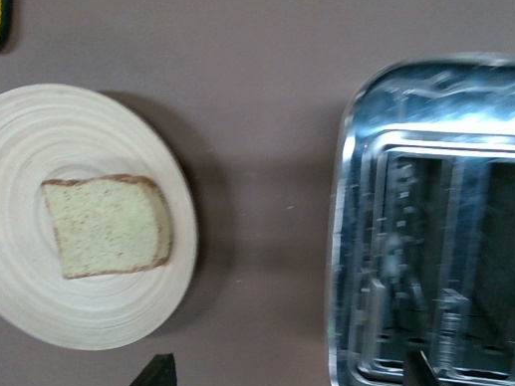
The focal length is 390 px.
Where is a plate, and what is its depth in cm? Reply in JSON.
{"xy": [57, 131], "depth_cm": 42.0}
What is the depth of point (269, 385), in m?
0.479
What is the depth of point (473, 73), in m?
0.210
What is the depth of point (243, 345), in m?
0.472
